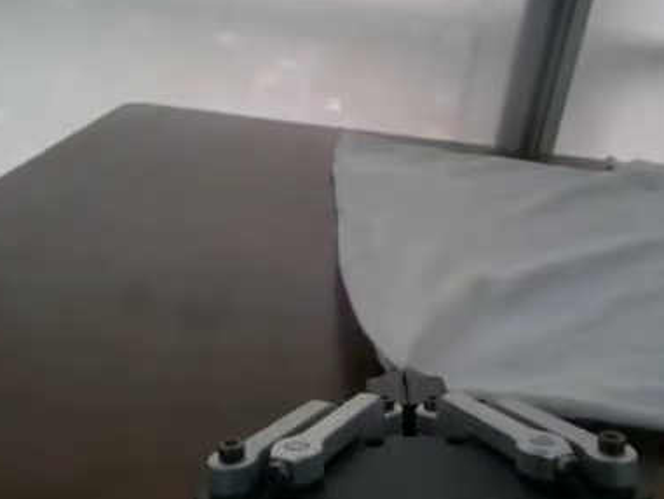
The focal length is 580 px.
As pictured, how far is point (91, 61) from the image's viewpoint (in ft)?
2.676

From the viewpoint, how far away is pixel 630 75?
0.845 m

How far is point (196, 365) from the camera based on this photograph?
27.1 centimetres

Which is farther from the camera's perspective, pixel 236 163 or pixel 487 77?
pixel 487 77

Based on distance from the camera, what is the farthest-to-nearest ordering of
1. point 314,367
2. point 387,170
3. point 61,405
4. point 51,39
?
point 51,39
point 387,170
point 314,367
point 61,405

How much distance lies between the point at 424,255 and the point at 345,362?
120 millimetres

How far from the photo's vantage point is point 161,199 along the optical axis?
43.2 cm

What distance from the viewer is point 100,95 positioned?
83.3 centimetres

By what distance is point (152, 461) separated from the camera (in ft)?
0.715

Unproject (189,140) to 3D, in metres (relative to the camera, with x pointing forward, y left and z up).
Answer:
(0.563, 0.136, 0.104)

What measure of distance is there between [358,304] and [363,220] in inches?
4.27

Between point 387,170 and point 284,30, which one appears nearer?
point 387,170

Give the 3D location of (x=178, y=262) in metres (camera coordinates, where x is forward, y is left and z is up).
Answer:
(0.354, 0.091, -0.008)

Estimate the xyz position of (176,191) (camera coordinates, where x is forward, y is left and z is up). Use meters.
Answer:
(0.452, 0.118, 0.045)

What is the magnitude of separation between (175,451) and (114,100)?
2.357ft

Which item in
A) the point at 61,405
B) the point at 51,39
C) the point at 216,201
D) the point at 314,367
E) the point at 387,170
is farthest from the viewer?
the point at 51,39

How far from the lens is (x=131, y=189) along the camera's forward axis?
0.447 m

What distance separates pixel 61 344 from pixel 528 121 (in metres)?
0.765

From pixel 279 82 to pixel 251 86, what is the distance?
1.58 inches

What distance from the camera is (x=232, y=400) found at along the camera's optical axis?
0.829 ft

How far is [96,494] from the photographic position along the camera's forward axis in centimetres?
20.3

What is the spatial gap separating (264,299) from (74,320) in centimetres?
9.5

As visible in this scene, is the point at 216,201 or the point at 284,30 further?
the point at 284,30
